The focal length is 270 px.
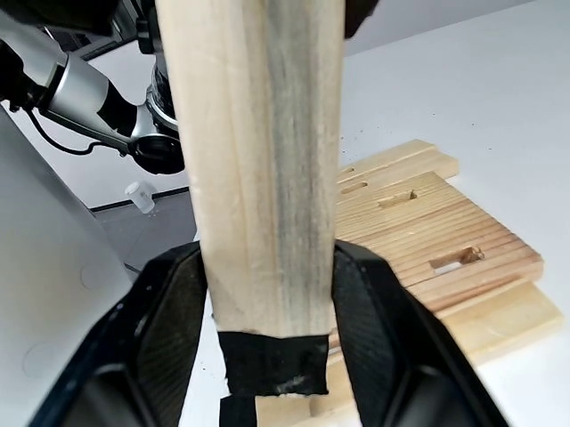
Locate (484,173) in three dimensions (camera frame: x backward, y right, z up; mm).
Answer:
(-295, 224, 61)

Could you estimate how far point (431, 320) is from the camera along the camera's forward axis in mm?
60

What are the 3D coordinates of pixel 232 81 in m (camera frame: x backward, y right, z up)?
(-0.069, -0.012, 0.038)

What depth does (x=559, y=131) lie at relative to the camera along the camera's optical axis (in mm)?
302

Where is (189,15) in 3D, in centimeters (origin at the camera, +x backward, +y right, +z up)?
(-6.4, -2.1, 5.1)

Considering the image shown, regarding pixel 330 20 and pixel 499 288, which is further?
pixel 499 288

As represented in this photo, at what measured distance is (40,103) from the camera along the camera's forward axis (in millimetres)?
277

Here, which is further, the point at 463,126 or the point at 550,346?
the point at 463,126

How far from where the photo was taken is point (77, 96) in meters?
0.292

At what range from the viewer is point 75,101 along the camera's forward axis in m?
0.292

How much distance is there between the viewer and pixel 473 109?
1.243 feet

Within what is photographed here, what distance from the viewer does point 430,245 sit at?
223 mm

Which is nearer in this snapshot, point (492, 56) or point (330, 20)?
point (330, 20)

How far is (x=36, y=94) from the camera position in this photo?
270mm

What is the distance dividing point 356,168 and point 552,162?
195mm

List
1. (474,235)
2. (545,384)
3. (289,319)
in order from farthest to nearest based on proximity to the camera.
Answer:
(474,235) > (545,384) > (289,319)

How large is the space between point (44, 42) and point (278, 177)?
341 mm

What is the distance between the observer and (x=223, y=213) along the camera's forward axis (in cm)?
8.0

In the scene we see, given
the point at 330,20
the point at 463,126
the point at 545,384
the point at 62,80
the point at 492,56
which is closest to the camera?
the point at 330,20

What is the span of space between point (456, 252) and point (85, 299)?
11.42 inches

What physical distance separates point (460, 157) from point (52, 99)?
1.500ft

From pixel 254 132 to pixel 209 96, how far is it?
1.4cm

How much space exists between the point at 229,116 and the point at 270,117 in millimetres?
11
